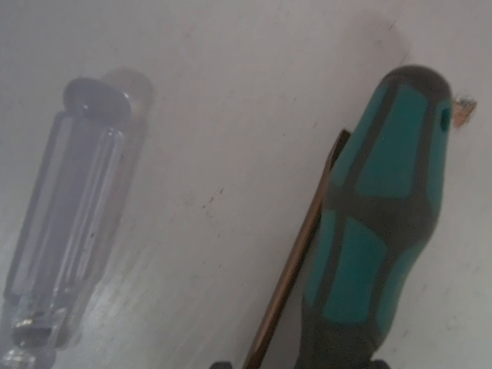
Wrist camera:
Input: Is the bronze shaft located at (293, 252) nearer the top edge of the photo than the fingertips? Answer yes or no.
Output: yes
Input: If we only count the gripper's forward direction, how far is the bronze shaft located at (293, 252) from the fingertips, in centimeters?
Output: around 2.1 centimeters
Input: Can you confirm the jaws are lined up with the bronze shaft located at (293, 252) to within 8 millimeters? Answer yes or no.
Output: no
